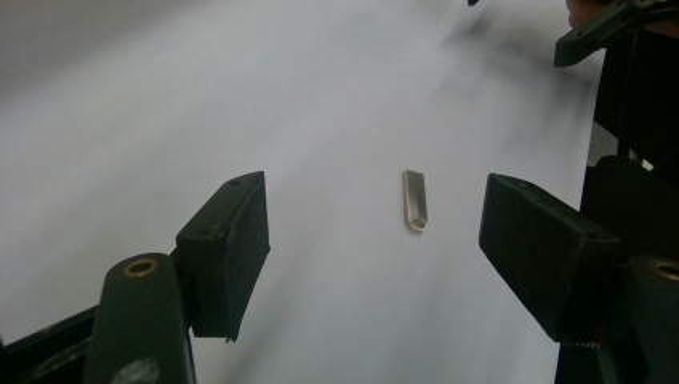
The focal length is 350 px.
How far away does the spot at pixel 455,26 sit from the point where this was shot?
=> ~31.0 cm
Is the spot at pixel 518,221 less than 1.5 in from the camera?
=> no
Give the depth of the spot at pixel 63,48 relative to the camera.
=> ~18.3 cm
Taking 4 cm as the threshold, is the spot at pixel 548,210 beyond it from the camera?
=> yes
